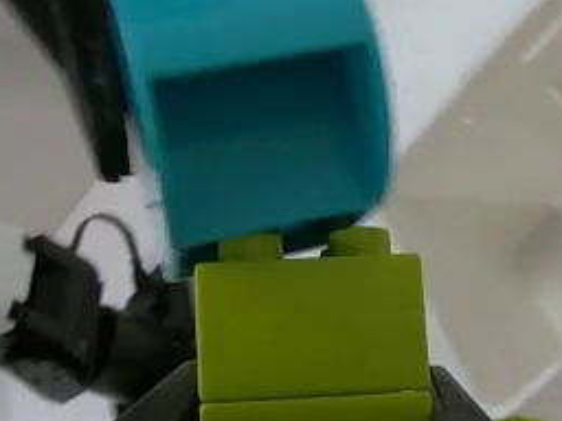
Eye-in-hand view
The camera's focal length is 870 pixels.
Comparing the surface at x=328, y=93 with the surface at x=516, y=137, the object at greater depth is the surface at x=516, y=137.
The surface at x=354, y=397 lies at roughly 12 centimetres from the camera.
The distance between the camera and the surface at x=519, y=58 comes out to 36 centimetres.
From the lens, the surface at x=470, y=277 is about 39 centimetres away.
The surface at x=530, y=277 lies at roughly 42 centimetres from the camera.
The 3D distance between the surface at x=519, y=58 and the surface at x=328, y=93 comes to 27 centimetres.
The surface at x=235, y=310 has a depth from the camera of 12 centimetres.
